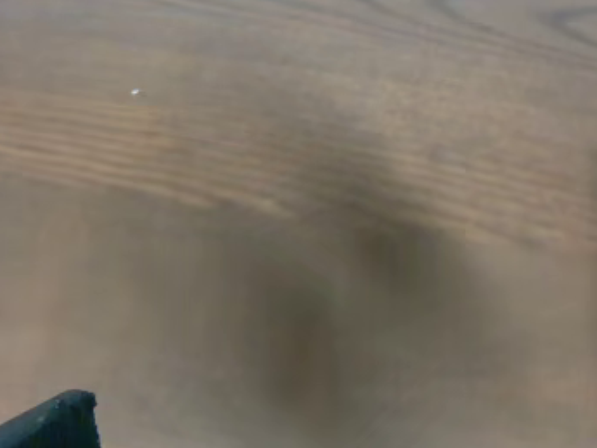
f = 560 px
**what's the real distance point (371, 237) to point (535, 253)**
12.1 cm.

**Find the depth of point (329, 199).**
41.5 cm.

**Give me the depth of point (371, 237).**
40.1 cm.

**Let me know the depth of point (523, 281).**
38.5 cm.

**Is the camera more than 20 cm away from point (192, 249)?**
Yes.

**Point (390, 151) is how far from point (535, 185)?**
11.6 cm.

